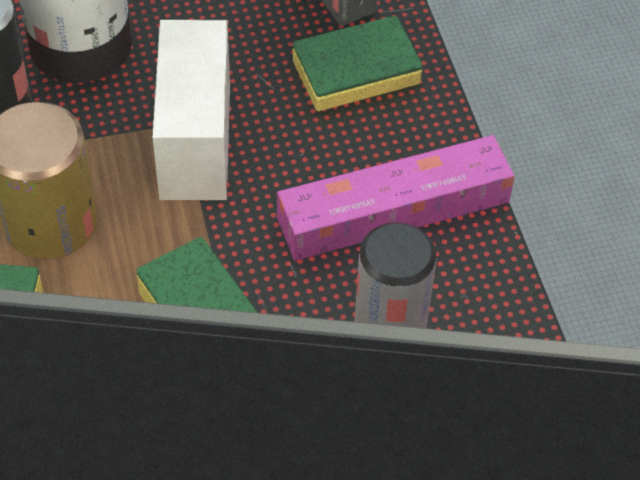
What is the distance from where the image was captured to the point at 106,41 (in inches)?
51.37

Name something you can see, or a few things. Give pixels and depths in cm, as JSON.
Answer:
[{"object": "box", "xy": [394, 196], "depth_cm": 122.5}]

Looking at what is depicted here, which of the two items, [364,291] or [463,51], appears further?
[463,51]

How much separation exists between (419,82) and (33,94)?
1.070 feet

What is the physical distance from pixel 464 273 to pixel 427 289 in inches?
5.75

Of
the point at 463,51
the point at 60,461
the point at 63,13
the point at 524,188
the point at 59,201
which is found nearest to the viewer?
the point at 60,461

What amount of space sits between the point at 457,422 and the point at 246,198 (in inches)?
22.79

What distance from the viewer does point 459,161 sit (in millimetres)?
1245

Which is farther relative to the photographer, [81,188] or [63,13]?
[63,13]

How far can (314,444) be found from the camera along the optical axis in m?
0.744

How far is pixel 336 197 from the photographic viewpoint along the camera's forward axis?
1223 mm

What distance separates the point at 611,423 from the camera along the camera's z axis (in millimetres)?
699

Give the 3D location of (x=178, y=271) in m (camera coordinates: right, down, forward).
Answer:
(-0.107, 0.024, 1.184)

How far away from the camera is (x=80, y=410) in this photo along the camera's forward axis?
73.8 cm

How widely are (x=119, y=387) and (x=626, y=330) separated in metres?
1.298

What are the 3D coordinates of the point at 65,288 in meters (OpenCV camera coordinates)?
(-0.196, 0.037, 1.213)

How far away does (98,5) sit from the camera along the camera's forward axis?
1.267 metres

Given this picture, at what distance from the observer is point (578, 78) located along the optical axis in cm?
215.7
